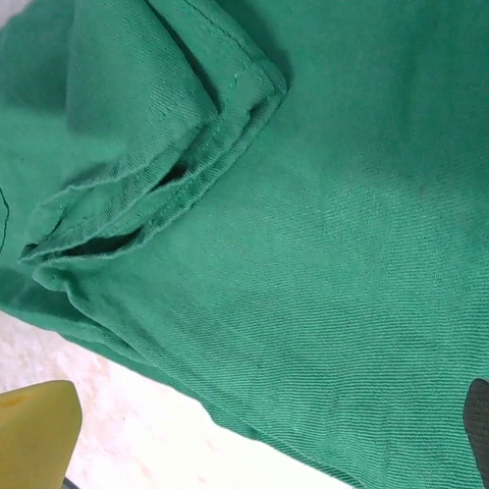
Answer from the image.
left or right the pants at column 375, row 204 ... right
